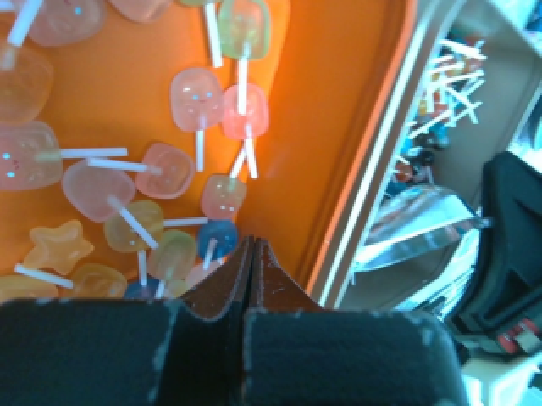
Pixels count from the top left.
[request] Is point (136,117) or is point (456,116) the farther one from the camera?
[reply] point (456,116)
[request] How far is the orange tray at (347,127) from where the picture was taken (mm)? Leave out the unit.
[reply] 133
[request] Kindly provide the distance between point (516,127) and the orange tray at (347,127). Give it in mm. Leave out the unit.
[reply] 194
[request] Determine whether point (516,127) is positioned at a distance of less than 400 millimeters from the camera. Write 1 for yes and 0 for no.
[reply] 1
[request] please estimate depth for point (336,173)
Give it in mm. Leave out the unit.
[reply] 138
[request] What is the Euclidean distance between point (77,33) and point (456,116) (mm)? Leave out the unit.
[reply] 267
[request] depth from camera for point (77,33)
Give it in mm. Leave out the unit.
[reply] 98
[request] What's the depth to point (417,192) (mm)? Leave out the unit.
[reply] 219
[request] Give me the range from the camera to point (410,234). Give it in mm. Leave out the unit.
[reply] 198
